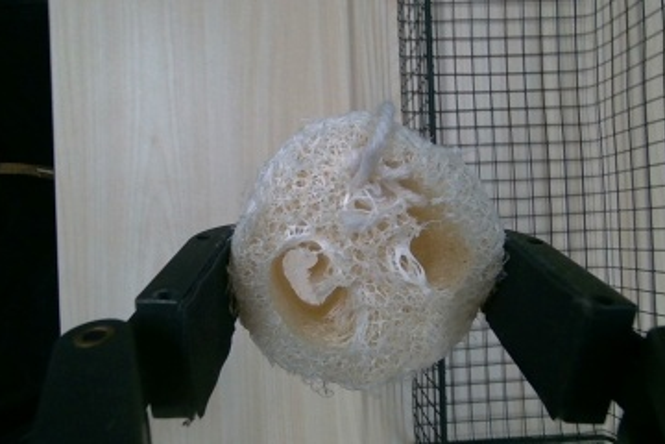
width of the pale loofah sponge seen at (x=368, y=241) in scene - 4.8cm
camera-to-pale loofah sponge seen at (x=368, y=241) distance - 7.1cm
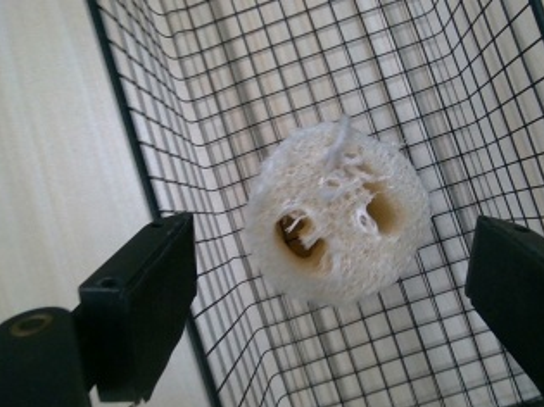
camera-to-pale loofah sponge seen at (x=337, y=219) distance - 12.4cm
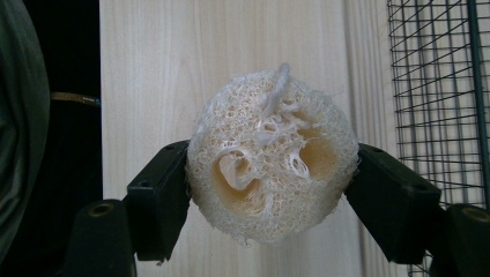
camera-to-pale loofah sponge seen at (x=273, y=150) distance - 7.1cm
